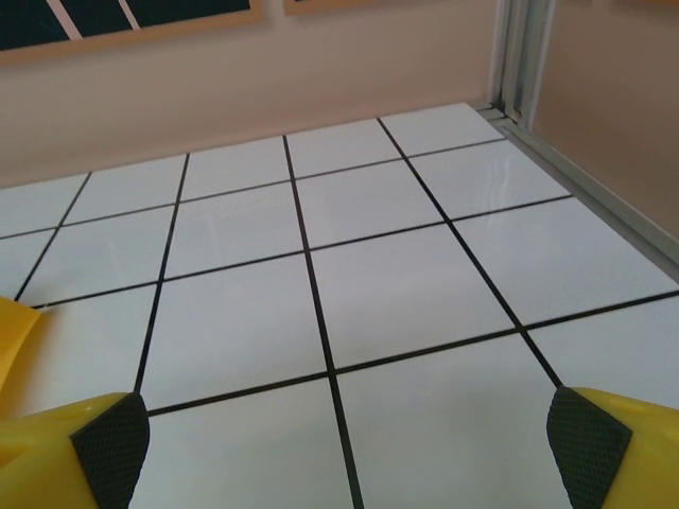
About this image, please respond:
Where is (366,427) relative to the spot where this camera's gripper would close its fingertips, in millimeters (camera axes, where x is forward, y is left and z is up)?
(93, -10, -41)

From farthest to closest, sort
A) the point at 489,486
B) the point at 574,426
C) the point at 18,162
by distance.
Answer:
the point at 18,162, the point at 489,486, the point at 574,426

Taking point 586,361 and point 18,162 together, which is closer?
point 586,361

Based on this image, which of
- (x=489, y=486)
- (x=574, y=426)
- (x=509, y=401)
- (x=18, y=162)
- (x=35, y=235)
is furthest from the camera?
(x=18, y=162)

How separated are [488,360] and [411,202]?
0.146 meters

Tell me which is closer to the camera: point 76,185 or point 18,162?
point 76,185

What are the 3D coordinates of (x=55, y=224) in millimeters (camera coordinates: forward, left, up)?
(351, 240, 29)

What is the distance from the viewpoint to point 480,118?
41.3cm

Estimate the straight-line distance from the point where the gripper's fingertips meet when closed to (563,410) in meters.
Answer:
0.046

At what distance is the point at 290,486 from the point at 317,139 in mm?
326

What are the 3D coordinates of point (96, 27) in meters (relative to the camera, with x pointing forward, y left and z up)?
(0.381, 0.224, 0.213)

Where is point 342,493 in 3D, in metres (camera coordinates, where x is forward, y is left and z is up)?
(0.166, -0.001, -0.094)

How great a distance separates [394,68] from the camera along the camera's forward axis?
0.455 meters

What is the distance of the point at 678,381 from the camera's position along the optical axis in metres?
0.185

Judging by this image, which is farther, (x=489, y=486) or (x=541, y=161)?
(x=541, y=161)

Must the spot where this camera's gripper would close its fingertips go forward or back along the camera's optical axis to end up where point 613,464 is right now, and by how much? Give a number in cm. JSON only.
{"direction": "back", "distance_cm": 2.1}

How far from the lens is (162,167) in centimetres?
41.1

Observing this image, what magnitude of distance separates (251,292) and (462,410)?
0.140 meters

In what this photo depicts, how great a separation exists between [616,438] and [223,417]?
0.169 m

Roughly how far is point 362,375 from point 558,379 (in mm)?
91

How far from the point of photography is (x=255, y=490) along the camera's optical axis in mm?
171

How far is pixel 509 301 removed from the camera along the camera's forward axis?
23.2cm

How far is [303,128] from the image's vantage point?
1.547 feet

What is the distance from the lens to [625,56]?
13.22 inches

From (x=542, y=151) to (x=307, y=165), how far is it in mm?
205

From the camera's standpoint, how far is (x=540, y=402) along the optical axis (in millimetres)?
185

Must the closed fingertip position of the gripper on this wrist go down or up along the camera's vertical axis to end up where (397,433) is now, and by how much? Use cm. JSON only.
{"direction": "down", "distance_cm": 4.2}
